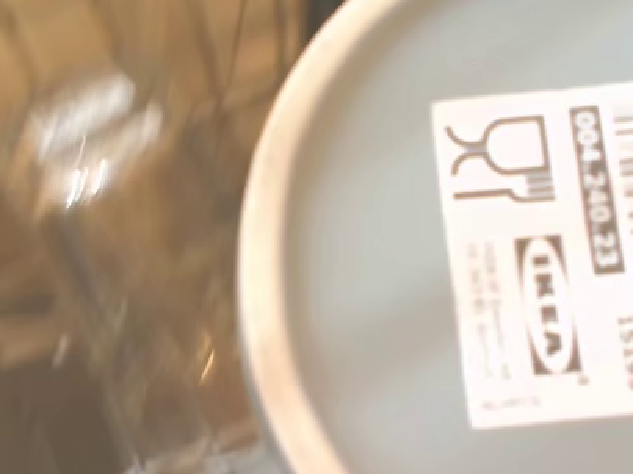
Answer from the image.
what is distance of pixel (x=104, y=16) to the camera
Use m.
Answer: 0.351 m.
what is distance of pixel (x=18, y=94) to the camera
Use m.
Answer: 0.366 m.
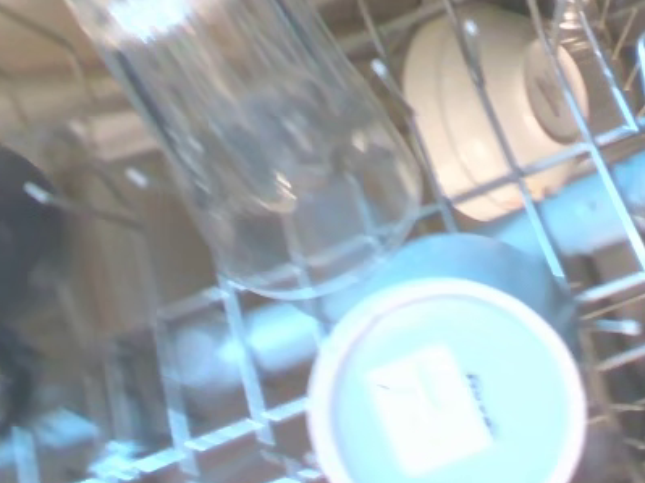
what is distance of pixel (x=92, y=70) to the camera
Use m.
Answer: 0.436 m.
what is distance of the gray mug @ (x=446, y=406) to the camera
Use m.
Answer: 0.274 m.
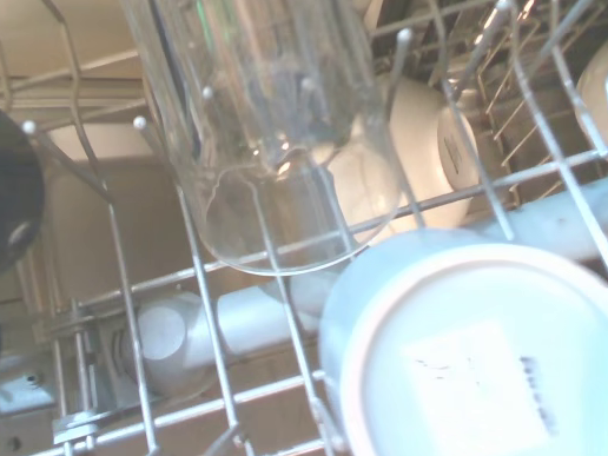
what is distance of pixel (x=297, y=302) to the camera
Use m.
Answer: 0.294 m.
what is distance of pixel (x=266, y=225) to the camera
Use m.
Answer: 0.257 m.
